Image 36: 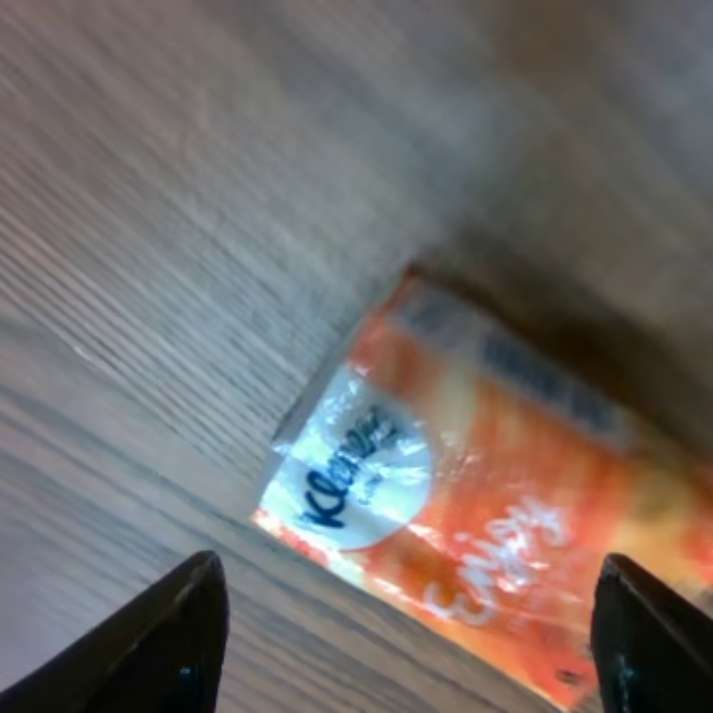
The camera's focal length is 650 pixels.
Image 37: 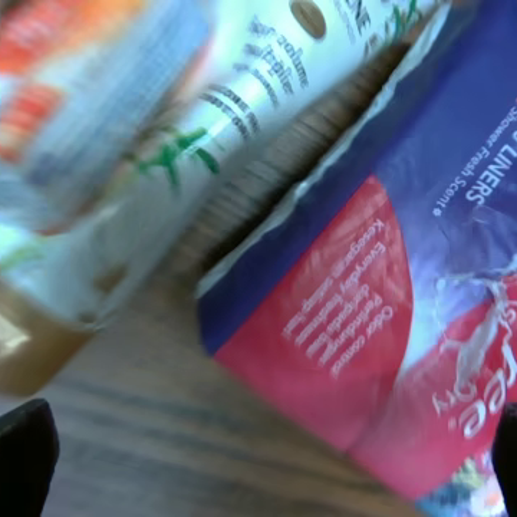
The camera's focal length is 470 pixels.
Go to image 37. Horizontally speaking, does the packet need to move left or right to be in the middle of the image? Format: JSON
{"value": "left"}
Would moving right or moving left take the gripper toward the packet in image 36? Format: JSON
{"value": "right"}
